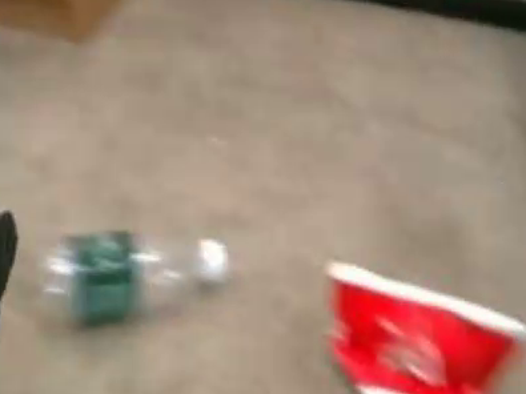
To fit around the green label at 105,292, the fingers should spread 5 cm.
